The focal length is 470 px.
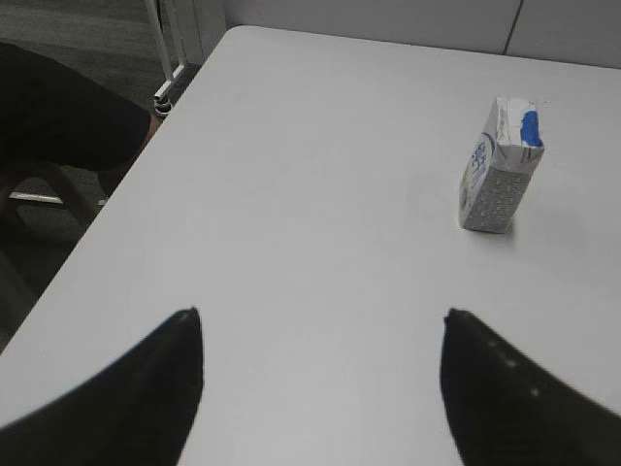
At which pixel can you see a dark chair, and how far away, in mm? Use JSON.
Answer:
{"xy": [58, 136], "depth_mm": 581}

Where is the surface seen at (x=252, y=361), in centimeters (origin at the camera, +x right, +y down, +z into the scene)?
(-4.5, 10.6, 35.5)

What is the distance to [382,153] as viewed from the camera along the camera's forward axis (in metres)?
0.509

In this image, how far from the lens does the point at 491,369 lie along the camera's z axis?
0.090m

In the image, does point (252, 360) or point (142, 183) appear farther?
point (142, 183)

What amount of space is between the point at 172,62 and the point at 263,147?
1.240 metres

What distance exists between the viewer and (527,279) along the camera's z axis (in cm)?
40.9

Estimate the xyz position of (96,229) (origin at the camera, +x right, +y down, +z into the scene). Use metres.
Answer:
(-0.195, 0.009, 0.431)

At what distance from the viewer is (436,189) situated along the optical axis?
47.6cm

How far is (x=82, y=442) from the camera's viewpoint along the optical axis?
0.217 feet

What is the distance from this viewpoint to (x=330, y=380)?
0.347m

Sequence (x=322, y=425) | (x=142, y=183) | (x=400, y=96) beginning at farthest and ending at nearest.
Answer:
(x=400, y=96), (x=142, y=183), (x=322, y=425)

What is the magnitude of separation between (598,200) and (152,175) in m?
0.443

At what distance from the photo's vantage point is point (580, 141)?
0.531 metres

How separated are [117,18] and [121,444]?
7.030ft

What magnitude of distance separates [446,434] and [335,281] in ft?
0.462

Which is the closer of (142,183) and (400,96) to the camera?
(142,183)

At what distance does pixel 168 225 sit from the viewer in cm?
43.7
